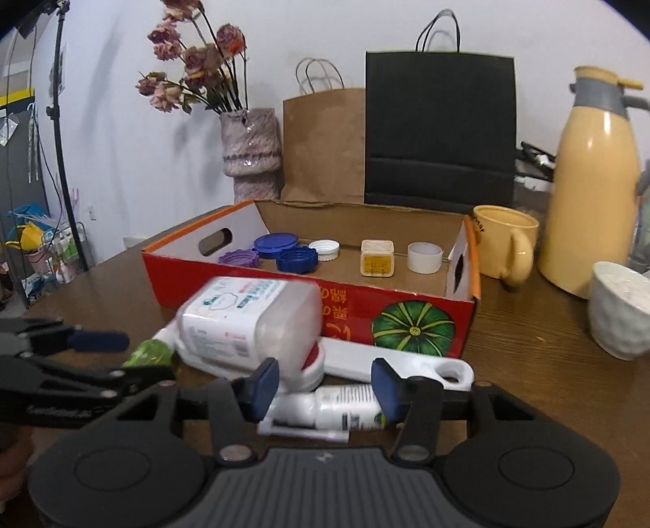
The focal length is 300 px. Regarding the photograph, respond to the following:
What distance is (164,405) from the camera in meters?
0.071

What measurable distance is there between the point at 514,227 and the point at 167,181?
3.277 ft

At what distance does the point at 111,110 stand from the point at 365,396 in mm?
1395

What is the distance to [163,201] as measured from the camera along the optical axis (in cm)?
92.6

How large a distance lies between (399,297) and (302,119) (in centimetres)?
51.4

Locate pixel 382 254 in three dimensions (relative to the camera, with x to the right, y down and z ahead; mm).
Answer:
(64, -44, 344)

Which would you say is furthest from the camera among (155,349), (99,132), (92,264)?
(92,264)

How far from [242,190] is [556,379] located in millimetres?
646

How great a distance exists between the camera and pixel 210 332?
178mm

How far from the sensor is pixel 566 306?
28.0 cm

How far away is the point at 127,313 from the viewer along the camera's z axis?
1.016 ft

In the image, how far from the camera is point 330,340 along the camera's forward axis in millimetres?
224

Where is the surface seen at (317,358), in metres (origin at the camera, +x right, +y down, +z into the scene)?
(-0.006, 0.045, 0.203)

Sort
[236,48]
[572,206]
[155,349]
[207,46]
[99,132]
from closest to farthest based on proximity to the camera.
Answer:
[155,349] < [572,206] < [236,48] < [207,46] < [99,132]

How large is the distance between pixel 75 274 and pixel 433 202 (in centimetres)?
191.1

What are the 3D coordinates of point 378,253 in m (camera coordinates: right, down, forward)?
(0.059, -0.045, 0.345)

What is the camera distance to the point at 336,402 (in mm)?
169

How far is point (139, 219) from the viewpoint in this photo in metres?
1.041

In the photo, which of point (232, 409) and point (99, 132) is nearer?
point (232, 409)

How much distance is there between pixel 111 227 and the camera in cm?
119.3

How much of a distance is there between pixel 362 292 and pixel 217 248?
258 millimetres

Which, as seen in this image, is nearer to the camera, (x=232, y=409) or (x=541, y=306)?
(x=232, y=409)

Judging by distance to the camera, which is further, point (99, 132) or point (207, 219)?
point (99, 132)
